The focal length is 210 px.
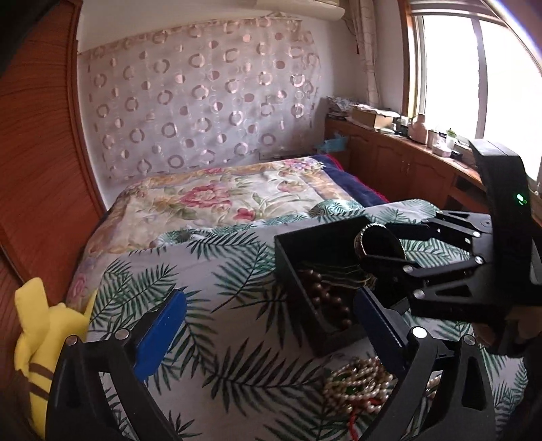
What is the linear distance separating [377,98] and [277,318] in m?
2.22

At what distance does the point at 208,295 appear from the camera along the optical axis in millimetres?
233

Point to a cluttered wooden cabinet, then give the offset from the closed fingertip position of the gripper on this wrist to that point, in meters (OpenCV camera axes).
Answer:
(406, 159), offset (0.967, -0.544, 1.060)

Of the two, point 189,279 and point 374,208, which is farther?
point 374,208

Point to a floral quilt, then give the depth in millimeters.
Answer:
[220, 200], 980 millimeters

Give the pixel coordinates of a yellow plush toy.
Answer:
(40, 339)

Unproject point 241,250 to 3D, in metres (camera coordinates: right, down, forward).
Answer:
(-0.042, 0.027, 0.294)

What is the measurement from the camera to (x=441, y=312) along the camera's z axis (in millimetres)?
92

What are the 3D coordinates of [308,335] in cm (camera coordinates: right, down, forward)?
(3.7, 10.2, 18.2)

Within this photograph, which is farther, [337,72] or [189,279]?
[337,72]

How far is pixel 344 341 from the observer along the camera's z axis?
15.6cm

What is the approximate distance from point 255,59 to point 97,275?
1988 millimetres

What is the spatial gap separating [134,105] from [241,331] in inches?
80.24

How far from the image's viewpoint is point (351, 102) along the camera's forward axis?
169.7 cm

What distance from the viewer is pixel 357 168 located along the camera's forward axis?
172.2 centimetres

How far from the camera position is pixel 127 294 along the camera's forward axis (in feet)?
0.74

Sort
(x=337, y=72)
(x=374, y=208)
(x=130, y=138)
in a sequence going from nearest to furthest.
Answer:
(x=374, y=208) < (x=130, y=138) < (x=337, y=72)

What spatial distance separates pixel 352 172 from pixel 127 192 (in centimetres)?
183.5

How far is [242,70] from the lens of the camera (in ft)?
4.80

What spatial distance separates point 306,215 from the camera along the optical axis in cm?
85.5

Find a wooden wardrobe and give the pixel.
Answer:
(34, 152)
